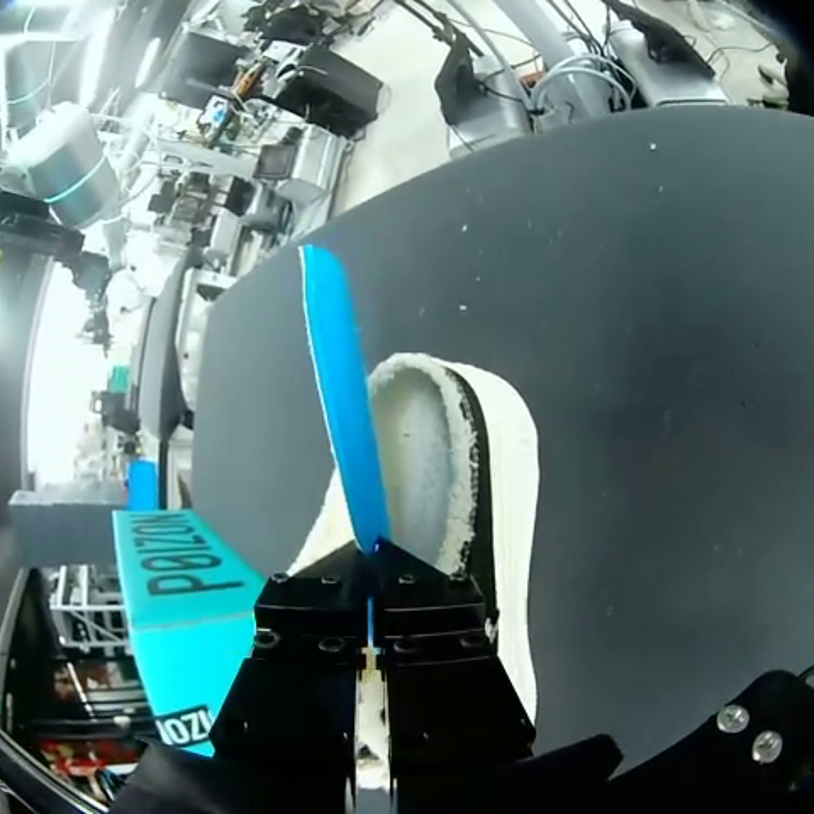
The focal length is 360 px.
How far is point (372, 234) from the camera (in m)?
0.255
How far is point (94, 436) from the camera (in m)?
4.075
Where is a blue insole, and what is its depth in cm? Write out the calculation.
Location: (336, 392)
Edge pixels: (320, 402), (369, 393)
Size in the image = √((369 − 320)² + (402 − 393)²) = 50 px
Physical size ≈ 1.5 cm
Depth = focal length × physical size / size in the image = 360 × 1.5 / 50 = 10.8 cm
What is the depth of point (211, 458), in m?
0.512
